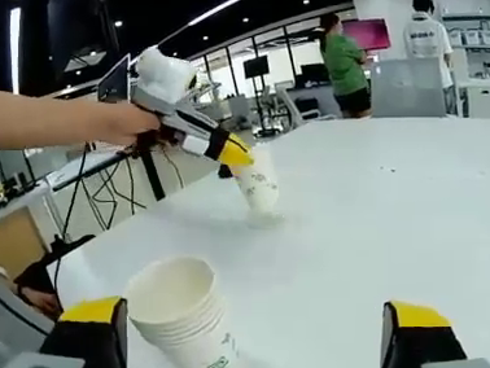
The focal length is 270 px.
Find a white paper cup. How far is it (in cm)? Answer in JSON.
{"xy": [256, 179], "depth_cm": 39.5}
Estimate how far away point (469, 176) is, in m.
0.421
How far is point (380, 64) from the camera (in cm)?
143.0
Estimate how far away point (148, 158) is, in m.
0.847
